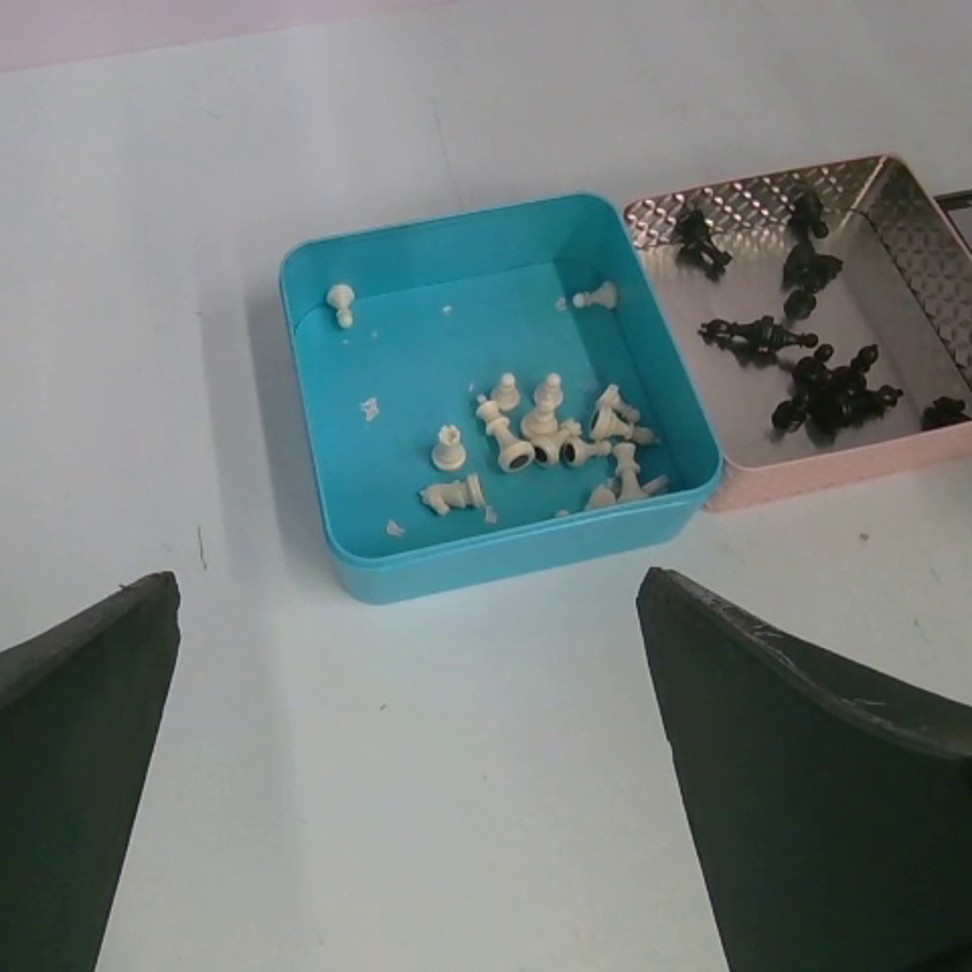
From the camera's perspective, does the hand sit right or left of the blue tray seen at (x=460, y=304)?
Answer:
Left
Is the pink tray seen at (x=914, y=294) at a distance of at most 21 cm from the gripper's fingertips, in a straight line? True or false?
Answer:
False
